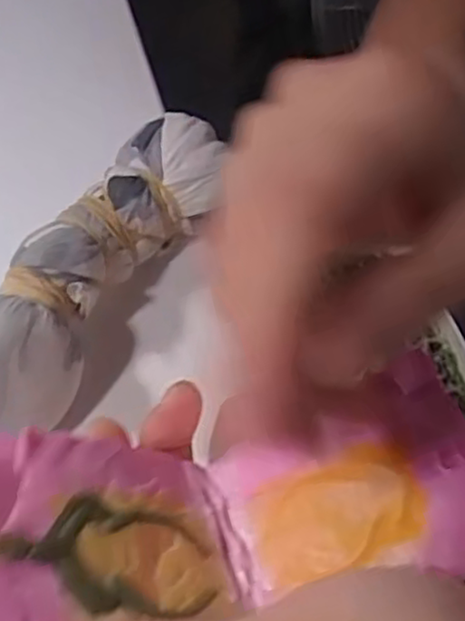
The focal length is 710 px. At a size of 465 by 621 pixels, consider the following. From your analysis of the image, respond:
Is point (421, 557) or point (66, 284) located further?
point (66, 284)

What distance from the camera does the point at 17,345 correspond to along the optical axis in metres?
0.237

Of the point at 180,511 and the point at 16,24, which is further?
the point at 16,24

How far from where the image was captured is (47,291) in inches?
10.11

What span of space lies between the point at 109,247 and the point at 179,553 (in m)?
0.126

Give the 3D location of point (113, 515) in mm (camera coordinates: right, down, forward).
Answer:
(-29, 48, 177)

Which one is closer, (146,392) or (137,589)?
(137,589)

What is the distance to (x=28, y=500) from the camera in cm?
16.7

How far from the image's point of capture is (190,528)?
0.191 metres

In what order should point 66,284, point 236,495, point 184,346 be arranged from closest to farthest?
1. point 236,495
2. point 66,284
3. point 184,346

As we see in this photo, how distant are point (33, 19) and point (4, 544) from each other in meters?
0.733

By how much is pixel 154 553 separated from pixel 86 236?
125 mm

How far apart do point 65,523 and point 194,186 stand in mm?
147

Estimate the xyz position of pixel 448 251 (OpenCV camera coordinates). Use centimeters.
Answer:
(4.4, -1.2, 14.9)

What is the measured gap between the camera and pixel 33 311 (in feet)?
0.807

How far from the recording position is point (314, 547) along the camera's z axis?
0.621ft

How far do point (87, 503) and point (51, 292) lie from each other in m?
0.102

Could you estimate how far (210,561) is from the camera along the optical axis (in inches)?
7.40

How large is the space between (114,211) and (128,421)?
3.12 inches

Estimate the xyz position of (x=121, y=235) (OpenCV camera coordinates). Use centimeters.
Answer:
(-4.3, -2.9, 27.3)

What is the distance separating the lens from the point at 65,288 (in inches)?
10.25

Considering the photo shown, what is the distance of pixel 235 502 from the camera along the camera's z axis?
20.3 centimetres

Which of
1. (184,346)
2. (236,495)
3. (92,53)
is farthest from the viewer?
(92,53)
